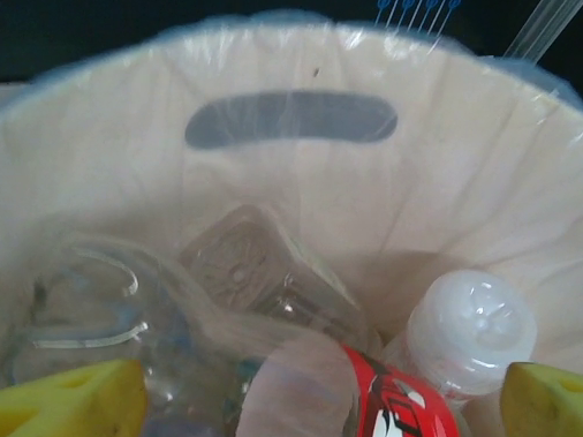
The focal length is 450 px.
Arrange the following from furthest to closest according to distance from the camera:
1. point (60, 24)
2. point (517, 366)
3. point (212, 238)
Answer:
point (60, 24), point (212, 238), point (517, 366)

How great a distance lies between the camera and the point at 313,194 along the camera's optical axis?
0.216m

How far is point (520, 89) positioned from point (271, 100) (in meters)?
0.092

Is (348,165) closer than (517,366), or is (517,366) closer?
(517,366)

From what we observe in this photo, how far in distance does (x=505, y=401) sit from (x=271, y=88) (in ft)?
0.411

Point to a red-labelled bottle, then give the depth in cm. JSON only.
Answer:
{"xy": [402, 429], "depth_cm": 15.9}

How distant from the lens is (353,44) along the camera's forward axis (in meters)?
0.156

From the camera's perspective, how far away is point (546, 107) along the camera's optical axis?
15.8cm

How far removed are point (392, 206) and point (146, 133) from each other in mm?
119

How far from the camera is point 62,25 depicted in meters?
0.460

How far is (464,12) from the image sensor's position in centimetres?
60.9

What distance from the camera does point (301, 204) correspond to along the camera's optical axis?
0.222m

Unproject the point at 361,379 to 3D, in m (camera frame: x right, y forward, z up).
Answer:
(0.026, 0.164, -0.060)

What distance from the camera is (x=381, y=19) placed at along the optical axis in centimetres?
57.6

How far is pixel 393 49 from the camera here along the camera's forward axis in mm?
158

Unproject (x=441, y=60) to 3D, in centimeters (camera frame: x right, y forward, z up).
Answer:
(5.5, 16.0, 5.7)

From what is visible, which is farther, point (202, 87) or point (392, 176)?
point (392, 176)

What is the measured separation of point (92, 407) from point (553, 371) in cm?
8.2
